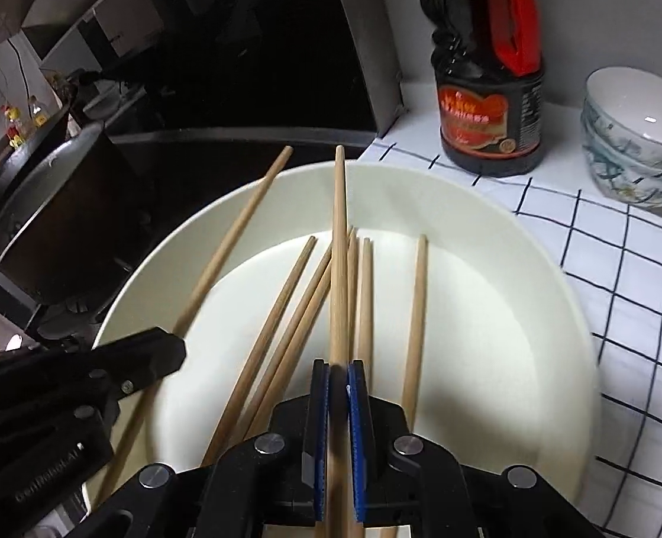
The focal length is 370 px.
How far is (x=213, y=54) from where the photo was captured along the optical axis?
0.385m

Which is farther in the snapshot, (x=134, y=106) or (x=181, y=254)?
(x=134, y=106)

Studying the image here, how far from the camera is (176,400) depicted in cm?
23.2

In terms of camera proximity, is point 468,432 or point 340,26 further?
point 340,26

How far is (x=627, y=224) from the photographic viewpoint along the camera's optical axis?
0.218m

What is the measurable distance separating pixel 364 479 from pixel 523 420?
140 mm

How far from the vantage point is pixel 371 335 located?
0.720ft

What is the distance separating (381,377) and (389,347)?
20 mm

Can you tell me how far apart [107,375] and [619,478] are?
271 millimetres

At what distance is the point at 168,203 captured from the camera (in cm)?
38.0

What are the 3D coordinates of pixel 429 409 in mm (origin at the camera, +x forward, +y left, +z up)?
(185, -54, -77)

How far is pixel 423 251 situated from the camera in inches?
9.52

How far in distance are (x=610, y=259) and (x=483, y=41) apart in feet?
0.627

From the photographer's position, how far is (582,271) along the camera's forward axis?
0.222 metres

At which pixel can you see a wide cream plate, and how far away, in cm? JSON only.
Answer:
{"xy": [541, 360], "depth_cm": 17.0}

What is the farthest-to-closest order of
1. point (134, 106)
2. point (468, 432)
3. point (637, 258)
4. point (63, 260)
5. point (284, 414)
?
point (134, 106)
point (63, 260)
point (637, 258)
point (468, 432)
point (284, 414)

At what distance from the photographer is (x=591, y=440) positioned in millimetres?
103

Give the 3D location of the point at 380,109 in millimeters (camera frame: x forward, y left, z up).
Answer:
(366, -52, 173)
